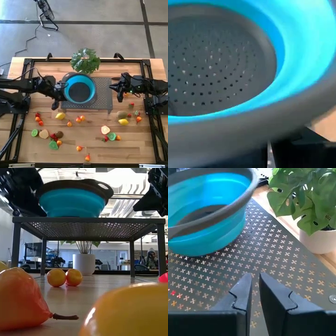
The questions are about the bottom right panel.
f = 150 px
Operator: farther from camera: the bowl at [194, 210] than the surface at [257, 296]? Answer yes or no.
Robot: Yes
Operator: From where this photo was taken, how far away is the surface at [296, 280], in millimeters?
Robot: 180 mm
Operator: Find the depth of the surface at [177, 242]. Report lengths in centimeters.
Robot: 18.0 cm
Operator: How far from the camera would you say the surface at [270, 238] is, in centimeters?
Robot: 23.5 cm
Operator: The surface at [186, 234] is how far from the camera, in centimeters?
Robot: 15.9 cm
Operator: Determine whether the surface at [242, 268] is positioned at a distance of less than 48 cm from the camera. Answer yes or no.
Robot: Yes
